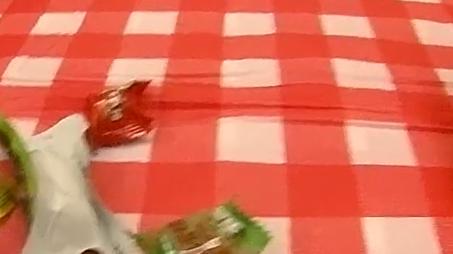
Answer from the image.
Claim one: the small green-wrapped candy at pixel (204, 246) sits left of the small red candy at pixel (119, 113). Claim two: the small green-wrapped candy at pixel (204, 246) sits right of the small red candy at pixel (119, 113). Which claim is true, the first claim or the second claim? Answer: the second claim
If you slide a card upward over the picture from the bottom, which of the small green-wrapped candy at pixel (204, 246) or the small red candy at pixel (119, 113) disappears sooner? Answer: the small green-wrapped candy
